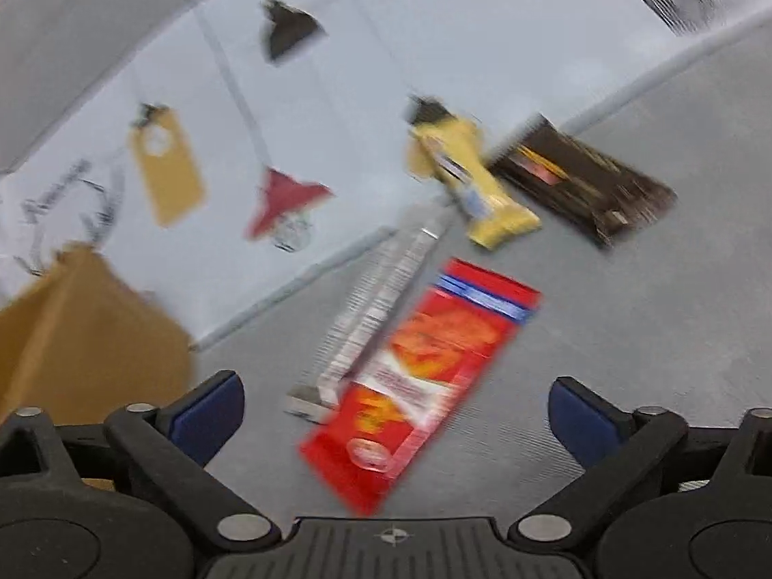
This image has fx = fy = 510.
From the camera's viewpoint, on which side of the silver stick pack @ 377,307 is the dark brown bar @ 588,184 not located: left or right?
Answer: left
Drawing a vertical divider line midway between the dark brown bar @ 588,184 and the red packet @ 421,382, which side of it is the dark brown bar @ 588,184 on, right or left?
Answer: right
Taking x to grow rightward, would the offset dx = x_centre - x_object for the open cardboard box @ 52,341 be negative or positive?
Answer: positive
